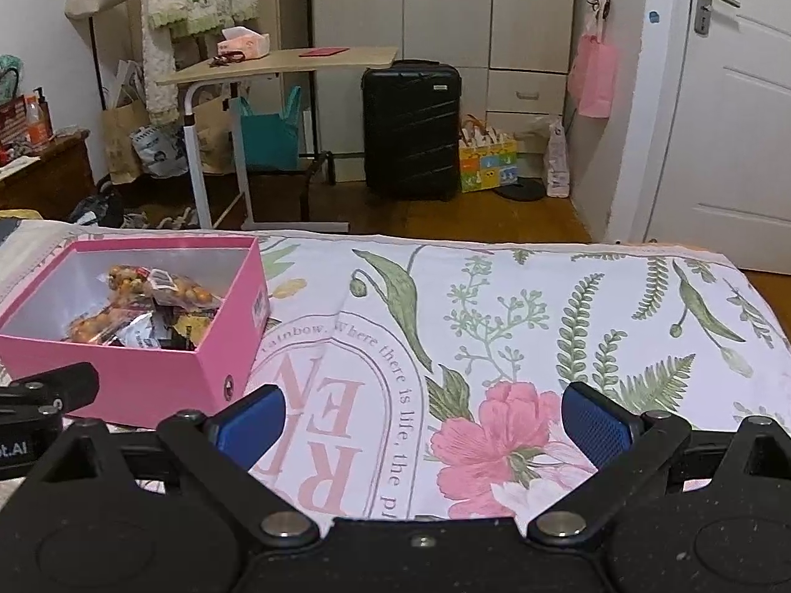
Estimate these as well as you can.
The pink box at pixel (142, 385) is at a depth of 35.6 cm.
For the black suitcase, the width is 35.3 cm.
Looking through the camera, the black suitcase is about 157.9 cm away.
